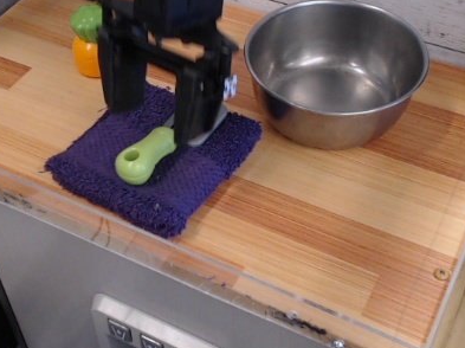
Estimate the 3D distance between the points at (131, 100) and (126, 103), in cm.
0.5
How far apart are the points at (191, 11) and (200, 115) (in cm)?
5.7
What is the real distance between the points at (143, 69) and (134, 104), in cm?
2.3
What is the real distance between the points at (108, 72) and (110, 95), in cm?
1.5
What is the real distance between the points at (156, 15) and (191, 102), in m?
0.049
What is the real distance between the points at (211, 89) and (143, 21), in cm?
5.2
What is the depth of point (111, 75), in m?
0.419
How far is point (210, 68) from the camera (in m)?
0.376
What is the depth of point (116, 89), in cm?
42.6
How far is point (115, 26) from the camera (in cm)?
41.5
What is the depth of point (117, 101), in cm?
43.1
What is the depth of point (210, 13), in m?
0.401
